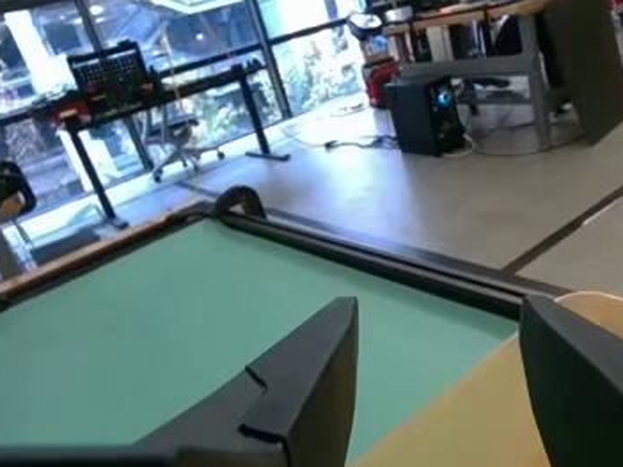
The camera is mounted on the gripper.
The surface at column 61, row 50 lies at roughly 4020 millimeters from the camera.
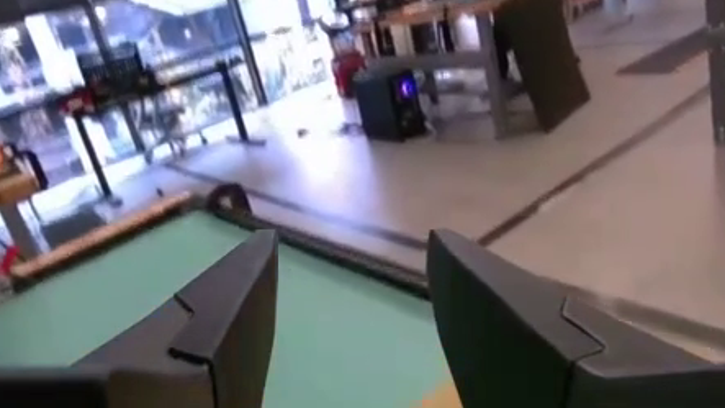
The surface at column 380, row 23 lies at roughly 3170 millimeters from the camera.
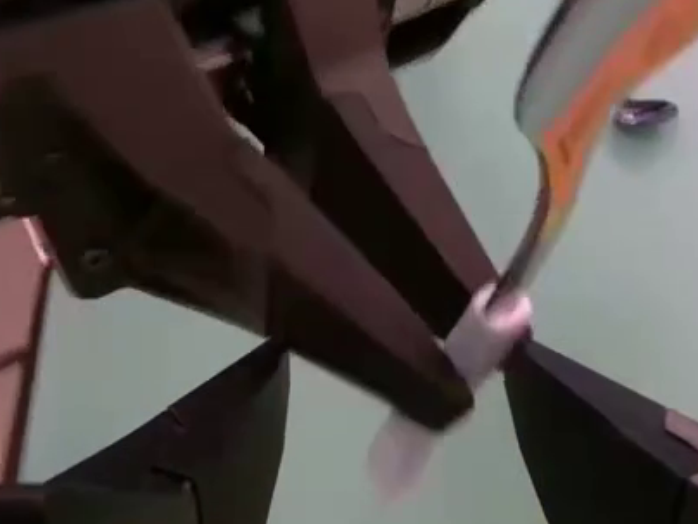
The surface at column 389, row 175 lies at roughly 95 millimeters from the camera.
